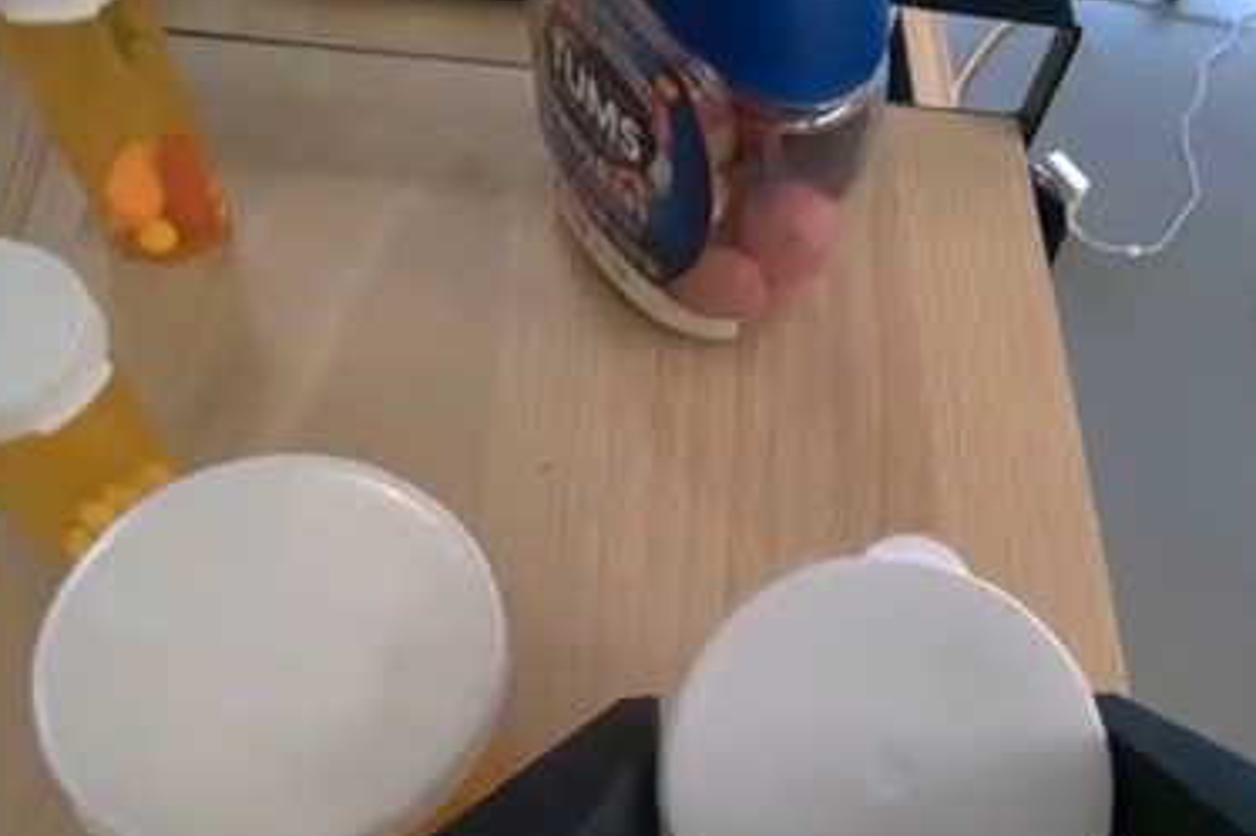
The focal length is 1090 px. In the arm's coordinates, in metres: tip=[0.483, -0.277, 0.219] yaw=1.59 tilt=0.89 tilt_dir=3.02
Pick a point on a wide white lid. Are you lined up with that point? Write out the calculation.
Wide white lid: pixel (277, 649)
Where the gripper would land if it went straight down: (886, 737)
Gap right in the image ≈ -0.061 m
Gap up in the image ≈ 0.007 m
Image right, in the arm's axes = (cos(yaw), sin(yaw)) = (cos(1.59), sin(1.59)) = (-0.019, 1.000)
Image up, in the arm's axes = (-sin(yaw), cos(yaw)) = (-1.000, -0.019)
Move = gap right × image right + gap up × image up = -0.061 × (-0.019, 1.000) + 0.007 × (-1.000, -0.019) = (-0.006, -0.061) m
Target = tip + move = (0.483, -0.277) + (-0.006, -0.061) = (0.477, -0.338) m
Length of the move = √((-0.006)² + (-0.061)²) = 0.061 m
Lined up (within 0.02 m)? 0.061 ≥ 0.02, so no
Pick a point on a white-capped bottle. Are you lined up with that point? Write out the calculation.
White-capped bottle: pixel (884, 770)
Where the gripper would land if it went straight down: (886, 737)
Gap right in the image ≈ -0.005 m
Gap up in the image ≈ -0.010 m
Image right, in the arm's axes = (cos(yaw), sin(yaw)) = (cos(1.59), sin(1.59)) = (-0.019, 1.000)
Image up, in the arm's axes = (-sin(yaw), cos(yaw)) = (-1.000, -0.019)
Move = gap right × image right + gap up × image up = -0.005 × (-0.019, 1.000) + (-0.010) × (-1.000, -0.019) = (0.010, -0.005) m
Target = tip + move = (0.483, -0.277) + (0.010, -0.005) = (0.493, -0.282) m
Length of the move = √(0.010² + (-0.005)²) = 0.011 m
Lined up (within 0.02 m)? 0.011 < 0.02, so yes
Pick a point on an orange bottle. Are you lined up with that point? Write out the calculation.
Orange bottle: pixel (5, 384)
Where the gripper would land if it went straight down: (886, 737)
Gap right in the image ≈ -0.099 m
Gap up in the image ≈ 0.039 m
Image right, in the arm's axes = (cos(yaw), sin(yaw)) = (cos(1.59), sin(1.59)) = (-0.019, 1.000)
Image up, in the arm's axes = (-sin(yaw), cos(yaw)) = (-1.000, -0.019)
Move = gap right × image right + gap up × image up = -0.099 × (-0.019, 1.000) + 0.039 × (-1.000, -0.019) = (-0.037, -0.100) m
Target = tip + move = (0.483, -0.277) + (-0.037, -0.100) = (0.446, -0.377) m
Length of the move = √((-0.037)² + (-0.100)²) = 0.107 m
Lined up (within 0.02 m)? 0.107 ≥ 0.02, so no
